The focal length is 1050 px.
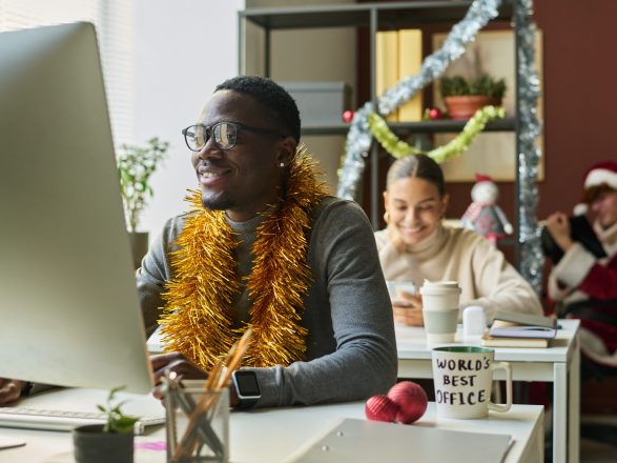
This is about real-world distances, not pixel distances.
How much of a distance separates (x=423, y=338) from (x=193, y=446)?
5.74 feet

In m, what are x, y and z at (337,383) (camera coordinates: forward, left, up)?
(1.60, -0.04, -0.23)

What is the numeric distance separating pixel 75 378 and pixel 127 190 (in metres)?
2.59

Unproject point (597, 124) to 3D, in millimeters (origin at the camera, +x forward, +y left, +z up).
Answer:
(5363, -1477, 545)

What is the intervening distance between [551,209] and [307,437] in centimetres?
427

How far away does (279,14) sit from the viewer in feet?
13.8

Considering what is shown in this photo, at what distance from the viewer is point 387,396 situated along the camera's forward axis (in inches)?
57.1

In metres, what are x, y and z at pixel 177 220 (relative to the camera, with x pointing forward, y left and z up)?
(2.04, 0.25, 0.02)

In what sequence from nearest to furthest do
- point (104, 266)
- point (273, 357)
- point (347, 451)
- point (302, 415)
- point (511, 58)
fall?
point (104, 266)
point (347, 451)
point (302, 415)
point (273, 357)
point (511, 58)

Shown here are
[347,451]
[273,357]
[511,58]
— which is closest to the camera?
[347,451]

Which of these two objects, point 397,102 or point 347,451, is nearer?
point 347,451

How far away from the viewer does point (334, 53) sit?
17.2ft

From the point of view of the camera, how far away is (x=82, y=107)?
950 mm

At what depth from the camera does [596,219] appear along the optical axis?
4955 millimetres

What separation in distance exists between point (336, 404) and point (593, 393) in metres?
4.05

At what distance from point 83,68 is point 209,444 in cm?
38

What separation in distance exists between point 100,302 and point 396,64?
135 inches

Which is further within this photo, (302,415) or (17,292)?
(302,415)

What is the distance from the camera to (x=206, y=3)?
13.5ft

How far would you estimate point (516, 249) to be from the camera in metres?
4.18

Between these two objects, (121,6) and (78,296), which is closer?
(78,296)

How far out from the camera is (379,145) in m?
4.63

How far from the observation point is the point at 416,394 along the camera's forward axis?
143 cm
